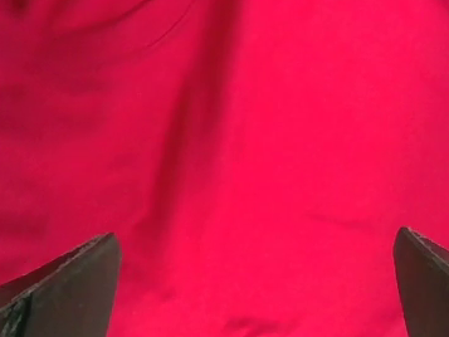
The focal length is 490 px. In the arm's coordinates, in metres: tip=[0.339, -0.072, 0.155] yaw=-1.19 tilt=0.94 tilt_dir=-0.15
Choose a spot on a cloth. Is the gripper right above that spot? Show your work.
Cloth: at (248, 78)
Where the gripper would land: (105, 195)
Offset right in the picture ≈ 0.090 m
Offset up in the picture ≈ 0.066 m
Picture right, in the arm's axes = (cos(yaw), sin(yaw)) = (cos(-1.19), sin(-1.19)) = (0.372, -0.928)
Picture up, in the arm's axes = (-sin(yaw), cos(yaw)) = (0.928, 0.372)
Move = offset right · picture right + offset up · picture up = 0.090 · (0.372, -0.928) + 0.066 · (0.928, 0.372) = (0.095, -0.059) m
New position = tip + move = (0.339, -0.072) + (0.095, -0.059) = (0.434, -0.131) m
Length of the move = √(0.095² + (-0.059)²) = 0.112 m
Lined up (within 0.02 m)? 0.112 ≥ 0.02, so no
